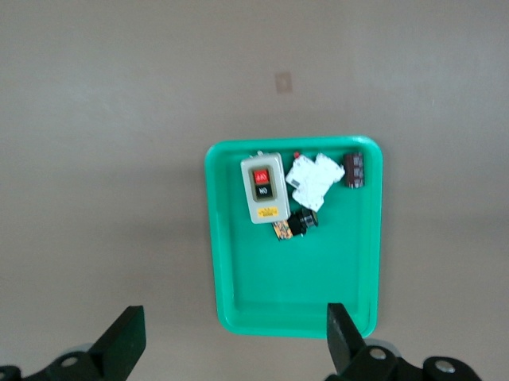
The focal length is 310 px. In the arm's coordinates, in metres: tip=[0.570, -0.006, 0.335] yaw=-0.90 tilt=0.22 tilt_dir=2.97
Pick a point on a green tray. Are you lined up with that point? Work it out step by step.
Green tray: pixel (276, 286)
Spot straight below the gripper: (282, 190)
Offset right in the picture ≈ -0.014 m
Offset up in the picture ≈ -0.179 m
Picture right, in the arm's axes = (cos(yaw), sin(yaw)) = (cos(-0.90), sin(-0.90)) = (0.622, -0.783)
Picture up, in the arm's axes = (-sin(yaw), cos(yaw)) = (0.783, 0.622)
Move = offset right * picture right + offset up * picture up = -0.014 * (0.622, -0.783) + (-0.179) * (0.783, 0.622) = (-0.149, -0.100) m
Target = tip + move = (0.570, -0.006) + (-0.149, -0.100) = (0.421, -0.106) m
Distance to move = sqrt((-0.149)^2 + (-0.100)^2) = 0.179 m
Lined up (within 0.02 m)? 0.179 >= 0.02, so no
